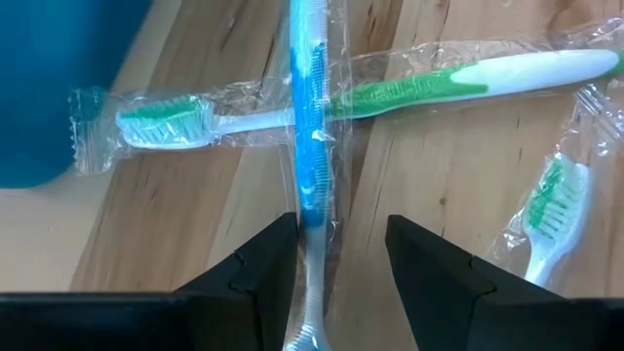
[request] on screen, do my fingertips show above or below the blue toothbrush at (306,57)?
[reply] below
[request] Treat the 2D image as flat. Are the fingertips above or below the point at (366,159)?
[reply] below
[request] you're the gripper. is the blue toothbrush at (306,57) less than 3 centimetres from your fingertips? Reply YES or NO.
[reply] NO
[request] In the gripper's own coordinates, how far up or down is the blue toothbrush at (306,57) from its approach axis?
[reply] up: 5.7 centimetres
